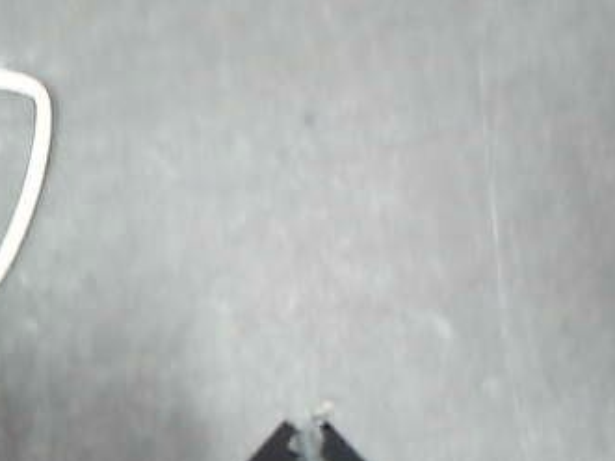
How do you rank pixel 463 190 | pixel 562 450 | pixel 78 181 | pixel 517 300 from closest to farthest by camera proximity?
pixel 562 450, pixel 517 300, pixel 463 190, pixel 78 181

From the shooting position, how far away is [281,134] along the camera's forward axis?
442 millimetres

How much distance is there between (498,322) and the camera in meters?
0.38

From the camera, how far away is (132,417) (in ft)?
1.29

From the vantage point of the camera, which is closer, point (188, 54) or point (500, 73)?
point (500, 73)

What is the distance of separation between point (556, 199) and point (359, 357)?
0.396 feet

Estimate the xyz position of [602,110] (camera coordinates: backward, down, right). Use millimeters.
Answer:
(-414, -59, 145)

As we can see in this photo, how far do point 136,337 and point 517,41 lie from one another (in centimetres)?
24.5

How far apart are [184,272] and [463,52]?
0.18 m

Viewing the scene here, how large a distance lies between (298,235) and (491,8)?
6.33 inches

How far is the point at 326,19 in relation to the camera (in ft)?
1.53

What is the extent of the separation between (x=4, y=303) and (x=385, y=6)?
0.839ft

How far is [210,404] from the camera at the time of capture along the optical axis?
0.39m

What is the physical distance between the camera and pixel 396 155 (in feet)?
1.39

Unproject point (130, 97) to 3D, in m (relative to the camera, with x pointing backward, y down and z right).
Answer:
(-0.469, -0.073, -0.097)

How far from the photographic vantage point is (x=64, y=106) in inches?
18.67

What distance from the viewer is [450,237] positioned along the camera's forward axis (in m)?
0.40

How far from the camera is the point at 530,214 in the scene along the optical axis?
1.307 ft

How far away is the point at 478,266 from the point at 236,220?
123 millimetres

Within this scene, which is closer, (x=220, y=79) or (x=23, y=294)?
(x=23, y=294)

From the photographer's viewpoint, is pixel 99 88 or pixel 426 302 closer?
pixel 426 302

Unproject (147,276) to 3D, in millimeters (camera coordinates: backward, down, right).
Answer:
(-422, 23, -81)

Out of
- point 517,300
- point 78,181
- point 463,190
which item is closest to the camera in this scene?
point 517,300
